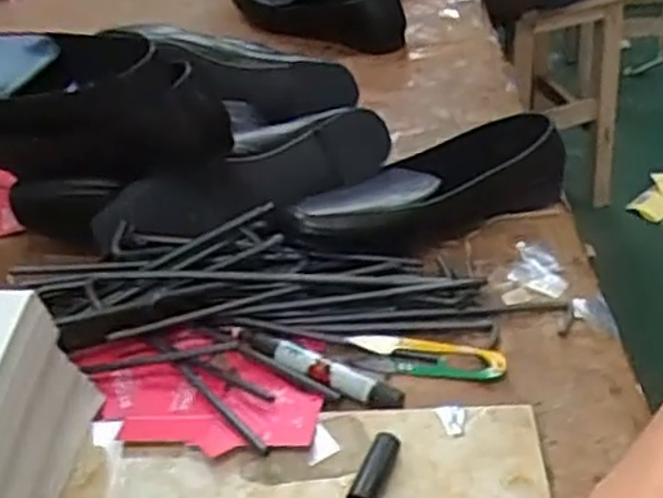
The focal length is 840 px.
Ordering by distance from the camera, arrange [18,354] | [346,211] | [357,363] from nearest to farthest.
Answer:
1. [18,354]
2. [357,363]
3. [346,211]

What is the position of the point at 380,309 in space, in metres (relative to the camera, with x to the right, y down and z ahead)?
(0.034, 0.041, 0.575)

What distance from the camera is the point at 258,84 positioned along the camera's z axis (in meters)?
0.745

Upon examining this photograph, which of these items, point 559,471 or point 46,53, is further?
point 46,53

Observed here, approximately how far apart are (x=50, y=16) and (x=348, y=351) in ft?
2.649

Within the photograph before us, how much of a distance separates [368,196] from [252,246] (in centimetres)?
9.7

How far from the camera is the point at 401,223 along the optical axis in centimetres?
60.3

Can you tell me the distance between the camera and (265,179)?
64.1cm

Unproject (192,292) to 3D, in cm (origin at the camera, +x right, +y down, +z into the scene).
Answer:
(-9.3, 2.9, 56.6)

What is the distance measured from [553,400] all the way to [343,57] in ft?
1.775

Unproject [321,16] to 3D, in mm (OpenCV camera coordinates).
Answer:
(-11, -256, 917)

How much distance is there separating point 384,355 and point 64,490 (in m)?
0.208

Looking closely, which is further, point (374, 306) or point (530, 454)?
point (374, 306)

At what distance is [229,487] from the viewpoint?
1.550 feet

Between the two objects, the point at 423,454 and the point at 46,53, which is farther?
the point at 46,53

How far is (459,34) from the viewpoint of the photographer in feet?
3.249

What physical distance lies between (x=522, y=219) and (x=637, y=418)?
207 mm

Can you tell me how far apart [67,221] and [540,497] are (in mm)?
402

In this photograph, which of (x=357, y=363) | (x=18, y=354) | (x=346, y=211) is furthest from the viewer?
(x=346, y=211)

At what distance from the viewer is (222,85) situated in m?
0.730

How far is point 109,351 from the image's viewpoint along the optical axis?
1.863 ft

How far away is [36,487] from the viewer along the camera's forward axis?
457mm

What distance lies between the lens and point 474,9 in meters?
1.028
